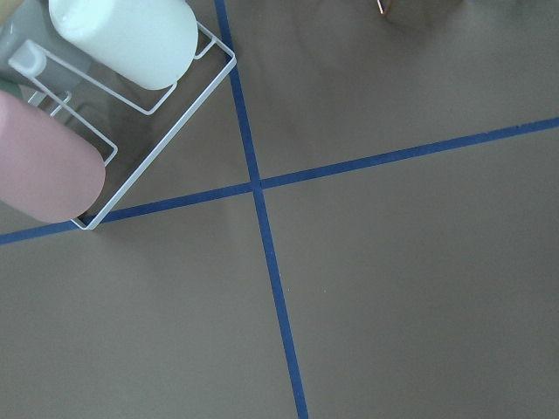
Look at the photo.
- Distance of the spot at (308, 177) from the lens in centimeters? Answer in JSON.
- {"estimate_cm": 41.2}
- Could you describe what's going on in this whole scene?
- A white wire rack holding rounded cups, including a pink one and a white one, sits in the upper left on a grey surface. Blue lines cross on the surface near the middle, and most of the rest is empty. A small bit of something gold-coloured shows at the top edge.
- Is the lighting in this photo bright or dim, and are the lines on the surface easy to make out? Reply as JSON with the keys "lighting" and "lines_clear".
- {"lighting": "dim", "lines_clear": true}
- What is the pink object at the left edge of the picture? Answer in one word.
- Cup
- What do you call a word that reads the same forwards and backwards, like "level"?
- A word that reads the same in both directions is called a palindrome.
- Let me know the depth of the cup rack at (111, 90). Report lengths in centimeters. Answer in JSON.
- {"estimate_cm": 39.8}
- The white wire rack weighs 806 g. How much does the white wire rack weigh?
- The white wire rack weighs 806 g.
